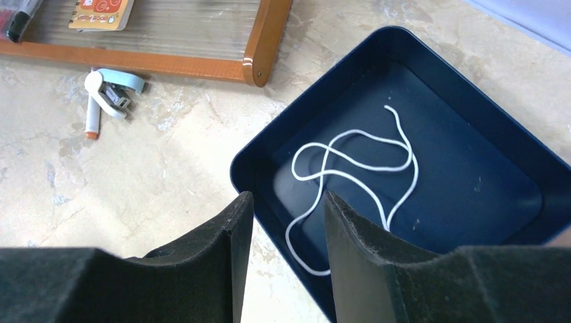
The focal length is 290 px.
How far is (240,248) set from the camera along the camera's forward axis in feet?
0.349

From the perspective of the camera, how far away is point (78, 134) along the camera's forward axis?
14.78 inches

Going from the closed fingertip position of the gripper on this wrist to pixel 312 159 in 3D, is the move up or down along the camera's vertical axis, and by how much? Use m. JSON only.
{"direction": "up", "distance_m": 0.021}

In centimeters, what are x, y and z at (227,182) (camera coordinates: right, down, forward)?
(-6.6, 1.6, 30.5)

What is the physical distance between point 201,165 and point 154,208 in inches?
2.94

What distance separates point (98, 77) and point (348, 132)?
0.301 meters

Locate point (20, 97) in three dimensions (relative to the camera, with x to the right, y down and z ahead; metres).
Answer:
(-0.391, -0.100, 0.418)

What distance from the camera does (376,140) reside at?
26.7 cm

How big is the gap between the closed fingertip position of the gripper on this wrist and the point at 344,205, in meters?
0.039

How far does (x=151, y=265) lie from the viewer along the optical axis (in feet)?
0.143

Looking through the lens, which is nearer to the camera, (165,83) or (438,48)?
(438,48)

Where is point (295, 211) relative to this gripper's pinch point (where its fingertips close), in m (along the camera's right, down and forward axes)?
(0.006, 0.028, 0.127)

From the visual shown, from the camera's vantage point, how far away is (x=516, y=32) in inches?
9.84

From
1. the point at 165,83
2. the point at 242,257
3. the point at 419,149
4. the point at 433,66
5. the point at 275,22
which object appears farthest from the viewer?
the point at 165,83

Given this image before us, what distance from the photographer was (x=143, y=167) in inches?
13.31

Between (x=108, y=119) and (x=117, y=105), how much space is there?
0.038 m

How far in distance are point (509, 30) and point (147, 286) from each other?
32.6cm

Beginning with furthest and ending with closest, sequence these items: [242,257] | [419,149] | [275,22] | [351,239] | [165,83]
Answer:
[165,83], [275,22], [419,149], [242,257], [351,239]

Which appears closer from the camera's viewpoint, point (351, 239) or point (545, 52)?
point (351, 239)

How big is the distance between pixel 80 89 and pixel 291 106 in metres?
0.325

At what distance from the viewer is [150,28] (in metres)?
0.358

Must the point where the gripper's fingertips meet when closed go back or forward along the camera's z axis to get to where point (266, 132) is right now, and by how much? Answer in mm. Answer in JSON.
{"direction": "forward", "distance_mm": 92}

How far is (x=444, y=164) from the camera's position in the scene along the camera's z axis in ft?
0.813

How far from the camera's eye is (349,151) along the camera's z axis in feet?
0.894

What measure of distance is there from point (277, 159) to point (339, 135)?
0.211 feet

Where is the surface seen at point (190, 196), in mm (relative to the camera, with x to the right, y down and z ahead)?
(-108, 32, 315)

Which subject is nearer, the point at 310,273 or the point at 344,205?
the point at 344,205
